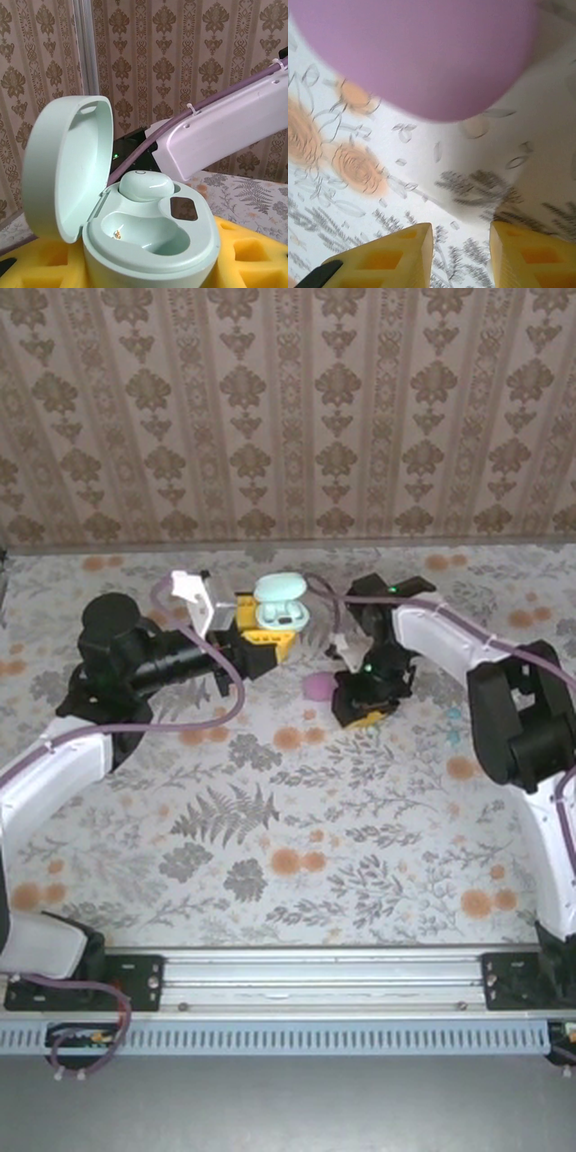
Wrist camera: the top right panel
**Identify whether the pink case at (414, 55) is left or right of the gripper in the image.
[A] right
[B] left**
[B] left

